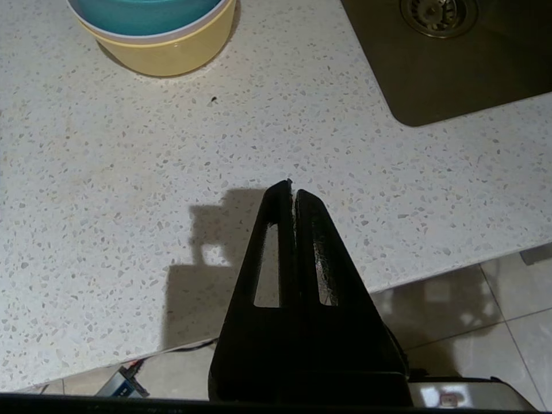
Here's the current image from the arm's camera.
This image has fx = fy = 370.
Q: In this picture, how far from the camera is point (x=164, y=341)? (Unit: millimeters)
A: about 224 mm
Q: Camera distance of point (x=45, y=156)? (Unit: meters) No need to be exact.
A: about 0.26 m
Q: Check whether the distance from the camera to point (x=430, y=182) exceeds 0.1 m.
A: yes
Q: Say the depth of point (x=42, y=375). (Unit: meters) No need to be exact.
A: about 0.22 m
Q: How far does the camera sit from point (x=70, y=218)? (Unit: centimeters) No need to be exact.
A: about 25 cm
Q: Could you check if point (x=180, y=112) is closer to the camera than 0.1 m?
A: no
